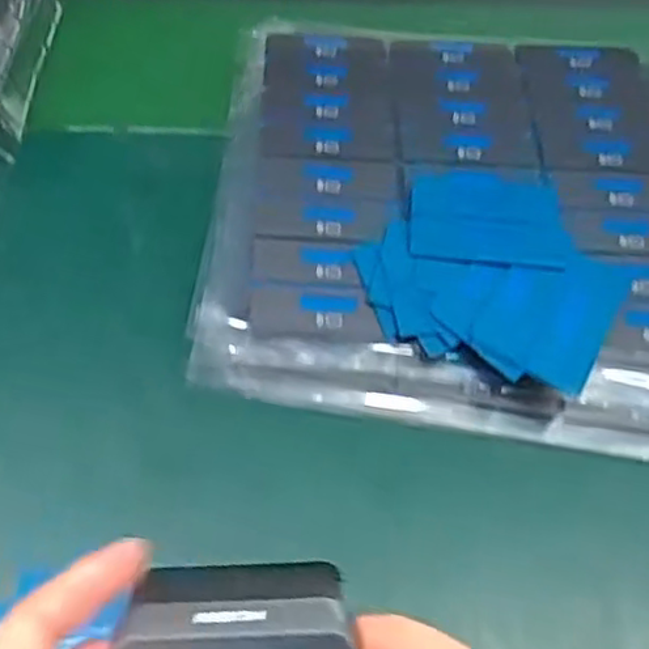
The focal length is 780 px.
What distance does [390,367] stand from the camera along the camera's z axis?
0.36 metres

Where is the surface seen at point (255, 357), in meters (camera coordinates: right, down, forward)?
(-0.031, 0.014, 0.345)

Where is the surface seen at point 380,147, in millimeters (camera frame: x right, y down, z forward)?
(29, -95, 413)

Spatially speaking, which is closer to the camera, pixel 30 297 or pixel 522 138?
pixel 30 297

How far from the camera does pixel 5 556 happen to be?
0.32 m

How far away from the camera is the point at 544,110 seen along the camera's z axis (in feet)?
1.44

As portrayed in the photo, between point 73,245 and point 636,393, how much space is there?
278 millimetres

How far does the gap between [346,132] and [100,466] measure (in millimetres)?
213

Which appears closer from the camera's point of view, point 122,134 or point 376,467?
point 376,467

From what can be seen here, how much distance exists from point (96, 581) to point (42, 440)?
110 mm

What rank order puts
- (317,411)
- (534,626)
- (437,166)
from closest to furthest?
(534,626), (317,411), (437,166)

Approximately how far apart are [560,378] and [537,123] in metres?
0.16

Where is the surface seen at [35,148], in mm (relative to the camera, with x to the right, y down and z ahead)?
(-161, -98, 418)

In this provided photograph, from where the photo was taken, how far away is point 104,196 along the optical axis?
0.41m

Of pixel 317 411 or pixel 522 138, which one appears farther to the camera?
pixel 522 138

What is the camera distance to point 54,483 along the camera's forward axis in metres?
0.33

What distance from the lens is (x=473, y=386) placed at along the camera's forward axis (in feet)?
1.19

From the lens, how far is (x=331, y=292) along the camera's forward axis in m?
0.37

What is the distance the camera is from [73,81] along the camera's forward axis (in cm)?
46.8

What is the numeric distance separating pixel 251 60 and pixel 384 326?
19.5cm

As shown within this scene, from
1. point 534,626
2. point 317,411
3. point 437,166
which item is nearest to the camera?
point 534,626

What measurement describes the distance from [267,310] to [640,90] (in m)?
0.26

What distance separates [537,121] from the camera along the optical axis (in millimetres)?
433
